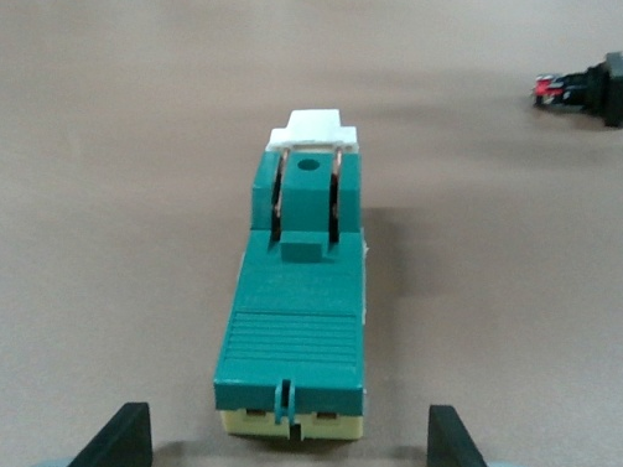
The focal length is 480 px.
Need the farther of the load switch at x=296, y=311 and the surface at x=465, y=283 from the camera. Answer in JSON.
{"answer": "surface at x=465, y=283"}
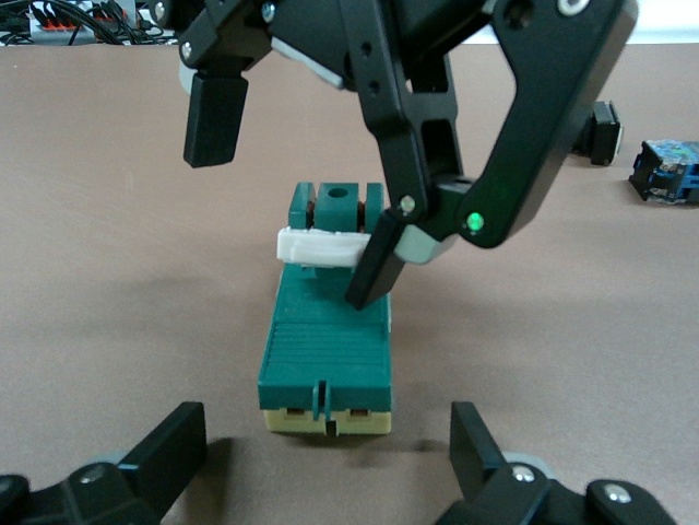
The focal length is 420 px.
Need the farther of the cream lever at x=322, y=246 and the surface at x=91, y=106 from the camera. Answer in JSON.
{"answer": "surface at x=91, y=106"}
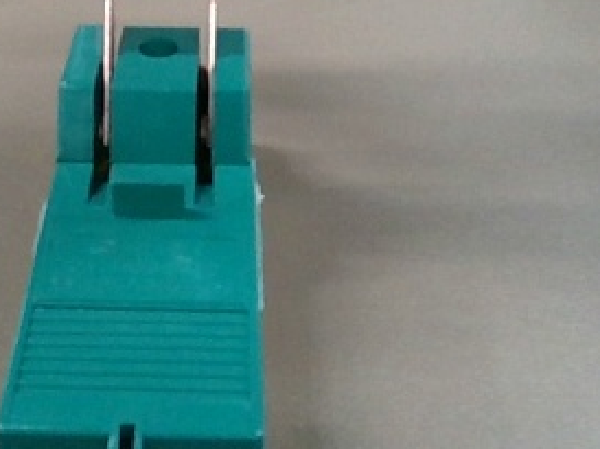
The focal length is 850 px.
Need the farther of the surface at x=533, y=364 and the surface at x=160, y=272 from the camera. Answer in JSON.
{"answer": "surface at x=533, y=364"}
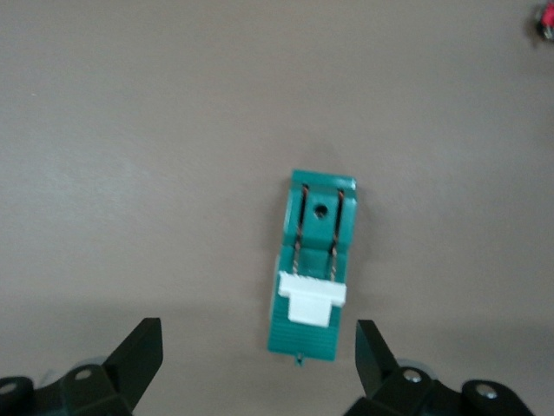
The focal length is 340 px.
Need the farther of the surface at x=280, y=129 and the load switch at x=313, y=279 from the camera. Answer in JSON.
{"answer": "surface at x=280, y=129"}
